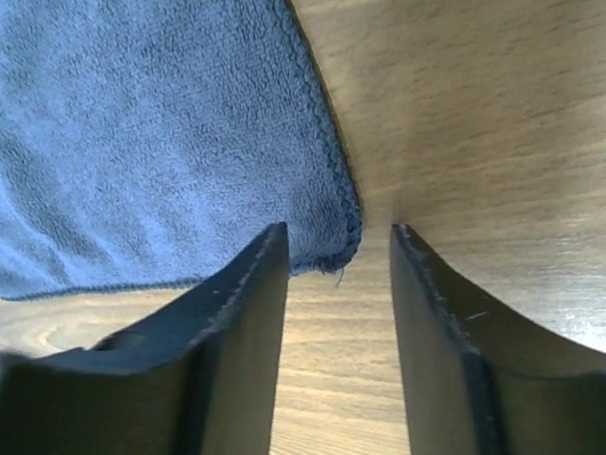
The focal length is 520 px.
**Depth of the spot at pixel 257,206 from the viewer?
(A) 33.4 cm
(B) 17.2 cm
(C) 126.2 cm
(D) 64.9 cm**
(B)

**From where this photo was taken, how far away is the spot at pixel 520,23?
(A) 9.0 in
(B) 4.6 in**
(B)

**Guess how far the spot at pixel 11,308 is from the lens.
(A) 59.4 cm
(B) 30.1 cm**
(B)

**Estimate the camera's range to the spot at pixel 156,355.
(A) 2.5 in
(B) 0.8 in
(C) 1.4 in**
(A)

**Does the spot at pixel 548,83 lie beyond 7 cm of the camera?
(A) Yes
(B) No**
(A)

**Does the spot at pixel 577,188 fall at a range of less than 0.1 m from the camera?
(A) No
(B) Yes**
(A)

